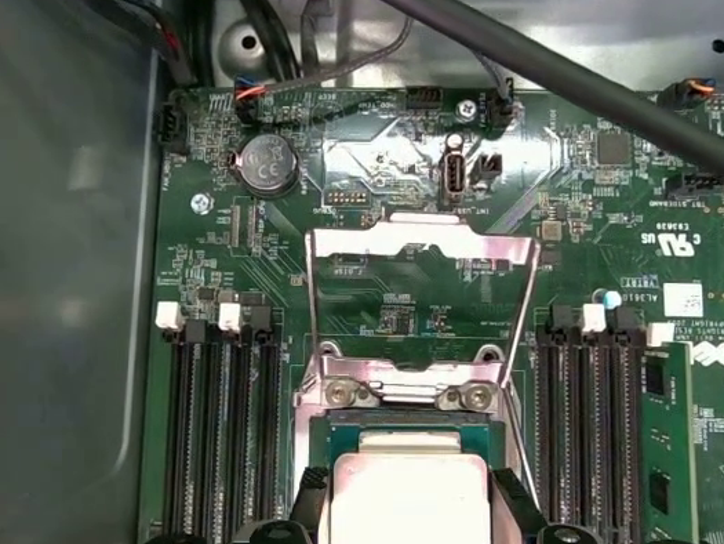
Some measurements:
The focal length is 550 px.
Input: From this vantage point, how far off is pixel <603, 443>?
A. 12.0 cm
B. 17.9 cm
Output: B.
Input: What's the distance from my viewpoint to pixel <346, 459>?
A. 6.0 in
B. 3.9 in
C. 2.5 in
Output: A.
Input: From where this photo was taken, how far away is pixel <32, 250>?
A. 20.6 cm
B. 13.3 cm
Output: B.
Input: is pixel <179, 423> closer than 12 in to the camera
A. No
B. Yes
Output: B.
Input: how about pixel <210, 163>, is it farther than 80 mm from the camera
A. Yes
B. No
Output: A.
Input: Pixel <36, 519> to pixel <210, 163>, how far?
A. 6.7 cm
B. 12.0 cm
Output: B.
